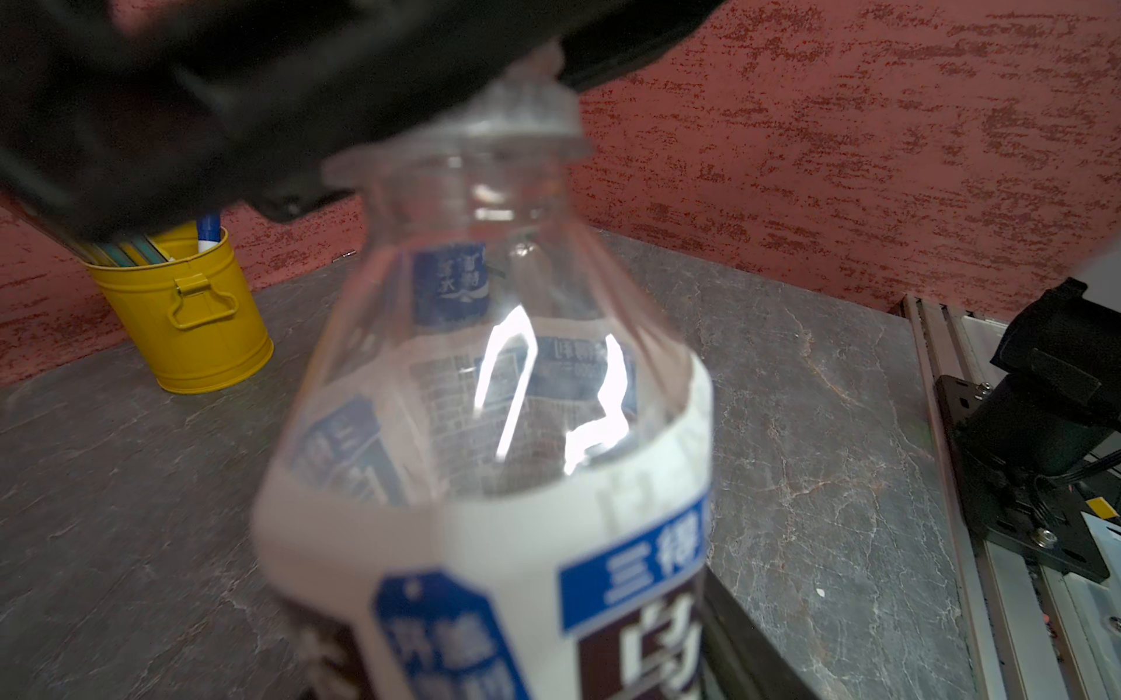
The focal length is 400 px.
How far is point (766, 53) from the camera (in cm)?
55.3
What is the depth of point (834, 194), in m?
0.583
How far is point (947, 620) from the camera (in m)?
0.245
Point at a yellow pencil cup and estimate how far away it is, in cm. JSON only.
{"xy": [184, 307], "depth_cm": 31.2}
